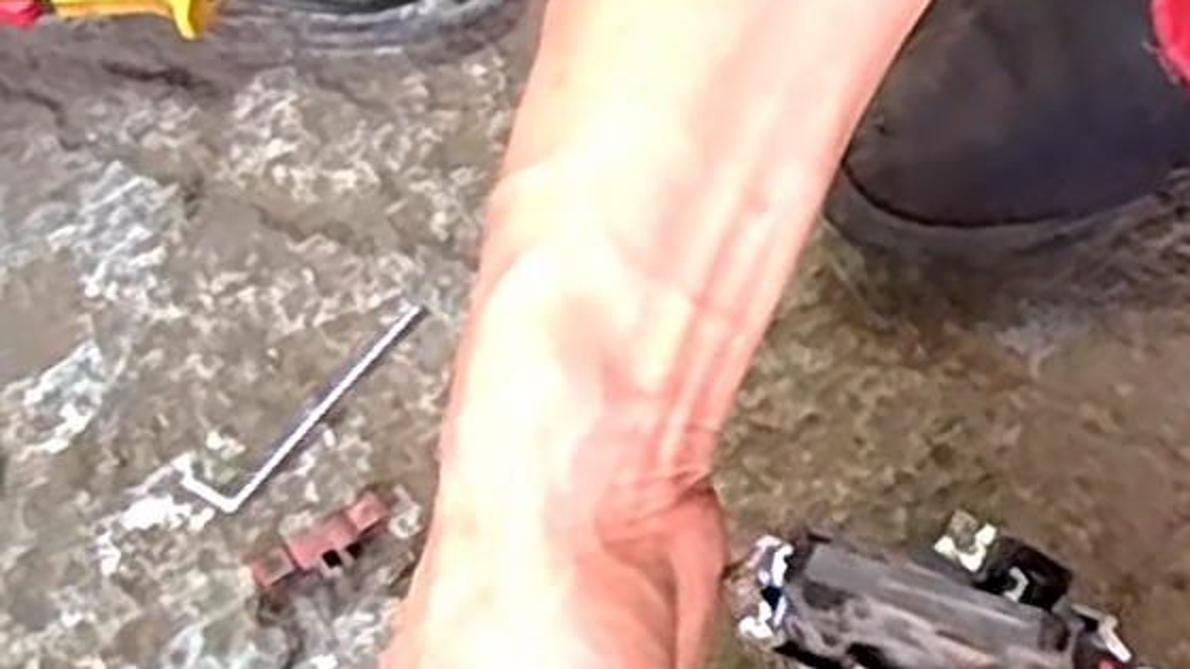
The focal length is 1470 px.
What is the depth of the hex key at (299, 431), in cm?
44.4
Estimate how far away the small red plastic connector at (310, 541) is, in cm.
40.9
